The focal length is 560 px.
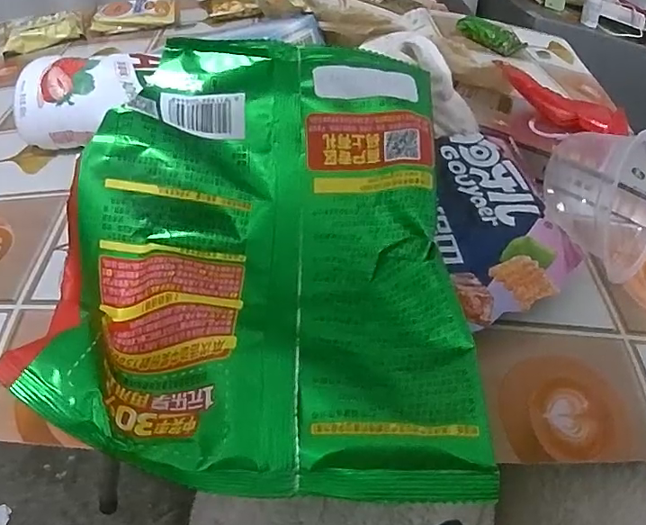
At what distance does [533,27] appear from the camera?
1.077m

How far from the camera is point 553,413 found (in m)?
0.196

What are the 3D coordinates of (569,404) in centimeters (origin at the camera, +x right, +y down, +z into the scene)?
(10.0, 5.0, 19.9)

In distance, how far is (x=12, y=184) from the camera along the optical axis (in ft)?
0.934

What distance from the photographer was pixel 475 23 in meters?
0.511

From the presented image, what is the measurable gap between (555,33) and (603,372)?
1027mm

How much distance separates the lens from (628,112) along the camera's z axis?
107.7 cm

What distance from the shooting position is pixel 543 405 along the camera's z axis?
7.78 inches

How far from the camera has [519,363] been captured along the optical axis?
0.694ft

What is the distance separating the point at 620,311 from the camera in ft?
0.796

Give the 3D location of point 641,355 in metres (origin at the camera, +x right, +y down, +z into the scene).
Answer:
(0.148, 0.033, 0.222)

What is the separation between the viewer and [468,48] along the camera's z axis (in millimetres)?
473

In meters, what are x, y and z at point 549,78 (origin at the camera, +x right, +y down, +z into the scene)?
(0.210, -0.172, 0.457)
